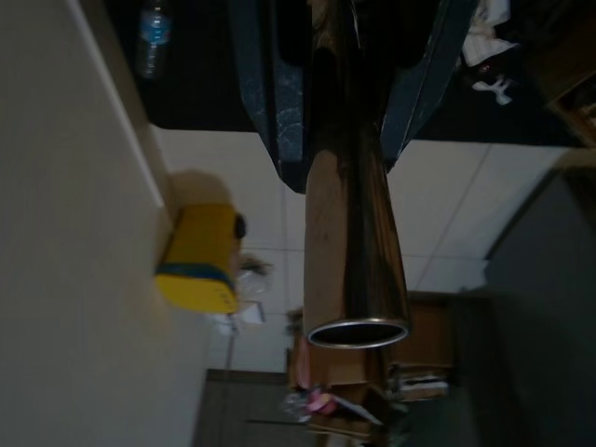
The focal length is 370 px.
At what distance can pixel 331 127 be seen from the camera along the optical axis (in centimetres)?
6.9

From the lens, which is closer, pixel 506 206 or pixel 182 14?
pixel 182 14

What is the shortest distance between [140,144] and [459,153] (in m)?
0.716

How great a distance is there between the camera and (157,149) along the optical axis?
872mm

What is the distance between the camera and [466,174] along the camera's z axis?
34.68 inches

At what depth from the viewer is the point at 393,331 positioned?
2.70 inches

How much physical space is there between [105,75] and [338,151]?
0.748 meters

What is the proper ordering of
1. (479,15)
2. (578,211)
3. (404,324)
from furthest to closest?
1. (578,211)
2. (479,15)
3. (404,324)

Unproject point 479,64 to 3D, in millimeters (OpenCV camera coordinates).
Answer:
(325, -296, 654)

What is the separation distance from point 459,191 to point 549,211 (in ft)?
0.663

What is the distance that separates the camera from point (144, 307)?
2.854 feet

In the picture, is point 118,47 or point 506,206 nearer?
point 118,47

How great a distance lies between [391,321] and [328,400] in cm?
138.5

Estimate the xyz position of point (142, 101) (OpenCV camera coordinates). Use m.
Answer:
(-0.333, -0.272, 0.772)

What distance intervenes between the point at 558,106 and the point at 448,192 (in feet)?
1.207

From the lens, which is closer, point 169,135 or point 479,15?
point 479,15

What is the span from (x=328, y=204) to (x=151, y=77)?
2.451 ft

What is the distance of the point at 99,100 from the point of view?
2.196ft

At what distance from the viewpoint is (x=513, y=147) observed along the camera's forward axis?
0.821m

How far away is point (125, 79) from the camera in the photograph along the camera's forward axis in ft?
2.349

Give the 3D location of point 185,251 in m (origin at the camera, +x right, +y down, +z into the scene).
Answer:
(-0.286, 0.058, 0.927)

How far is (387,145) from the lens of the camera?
76 mm

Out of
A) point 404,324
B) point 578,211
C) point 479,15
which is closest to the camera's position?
point 404,324
